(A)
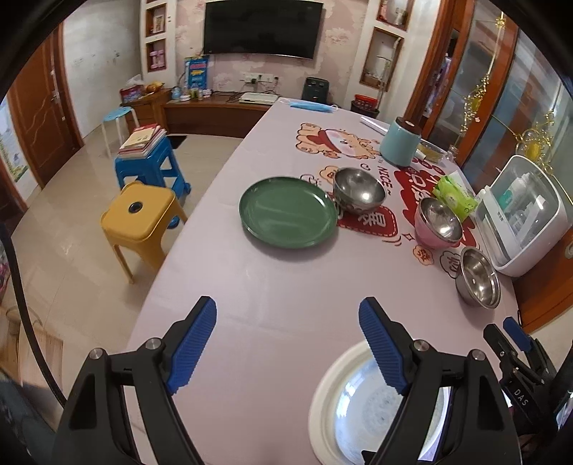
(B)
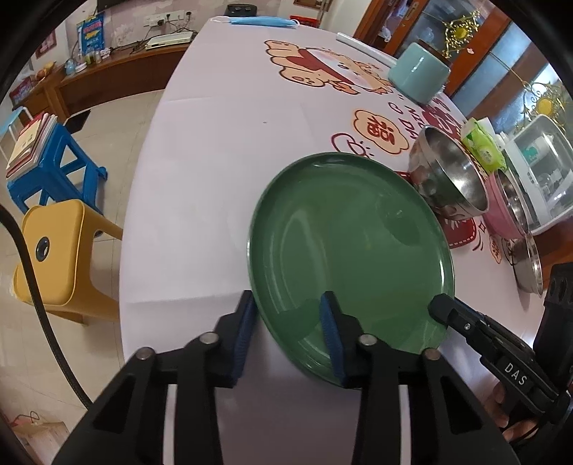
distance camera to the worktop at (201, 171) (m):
0.15
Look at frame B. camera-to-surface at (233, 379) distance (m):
0.07
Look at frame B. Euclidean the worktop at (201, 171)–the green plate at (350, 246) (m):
0.12
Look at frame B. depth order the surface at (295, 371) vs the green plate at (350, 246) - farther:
green plate at (350, 246)
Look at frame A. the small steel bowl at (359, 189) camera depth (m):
0.43
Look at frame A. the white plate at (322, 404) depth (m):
0.21
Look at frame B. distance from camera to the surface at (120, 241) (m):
0.78
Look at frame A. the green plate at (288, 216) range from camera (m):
0.40
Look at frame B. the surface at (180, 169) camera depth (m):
0.15
